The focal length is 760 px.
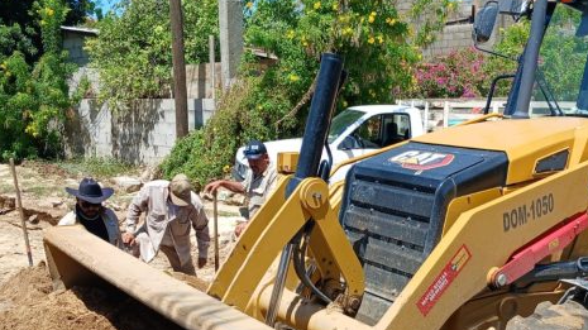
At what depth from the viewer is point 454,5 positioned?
1490 cm

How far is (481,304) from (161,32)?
15086 mm

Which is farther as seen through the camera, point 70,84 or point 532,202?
point 70,84

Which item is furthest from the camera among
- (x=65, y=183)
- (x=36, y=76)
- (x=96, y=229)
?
(x=36, y=76)

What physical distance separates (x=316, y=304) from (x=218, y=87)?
12193 mm

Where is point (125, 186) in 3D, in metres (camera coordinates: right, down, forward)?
(-3.24, 0.42, 14.69)

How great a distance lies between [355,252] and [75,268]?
249cm

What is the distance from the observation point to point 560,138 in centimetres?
404

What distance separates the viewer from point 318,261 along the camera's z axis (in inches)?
159

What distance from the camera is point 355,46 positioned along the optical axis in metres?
13.8

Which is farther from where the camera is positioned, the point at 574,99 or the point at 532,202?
the point at 574,99

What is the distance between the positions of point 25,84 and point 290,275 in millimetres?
15571

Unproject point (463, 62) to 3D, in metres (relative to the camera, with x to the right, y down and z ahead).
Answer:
(4.78, -2.88, 21.28)

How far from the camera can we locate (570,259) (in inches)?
166

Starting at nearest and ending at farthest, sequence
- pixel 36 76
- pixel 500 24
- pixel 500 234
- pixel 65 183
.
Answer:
pixel 500 234 < pixel 65 183 < pixel 36 76 < pixel 500 24

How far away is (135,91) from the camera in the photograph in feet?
57.4

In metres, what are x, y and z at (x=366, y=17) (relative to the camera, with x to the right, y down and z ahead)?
(1.29, -2.64, 13.58)

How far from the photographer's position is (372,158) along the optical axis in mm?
4382

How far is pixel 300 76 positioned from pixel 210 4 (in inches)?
287

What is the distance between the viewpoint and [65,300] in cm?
547

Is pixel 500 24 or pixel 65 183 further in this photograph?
pixel 500 24

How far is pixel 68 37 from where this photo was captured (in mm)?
20217

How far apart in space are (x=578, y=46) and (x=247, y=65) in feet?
35.1
